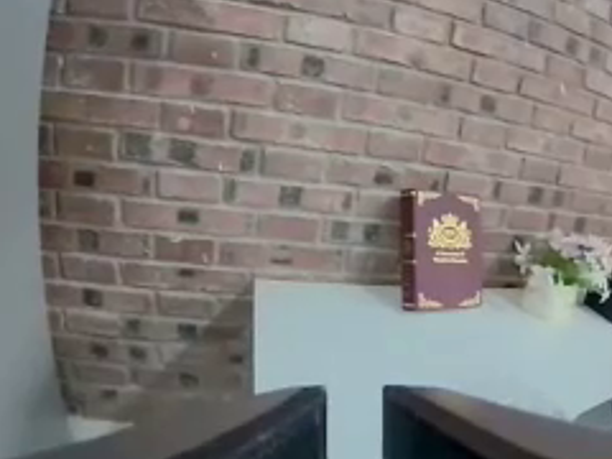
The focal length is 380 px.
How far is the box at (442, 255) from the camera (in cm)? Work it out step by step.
Real size ~ 21.4 cm
Opposite edges: (442, 195), (442, 309)
Size in pixels = 309 - 195 = 114 px
Depth = focal length * real size / size in pixels = 380 * 21.4 / 114 = 71.3 cm
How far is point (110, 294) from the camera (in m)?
0.64
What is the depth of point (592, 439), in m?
0.06
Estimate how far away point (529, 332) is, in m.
0.66
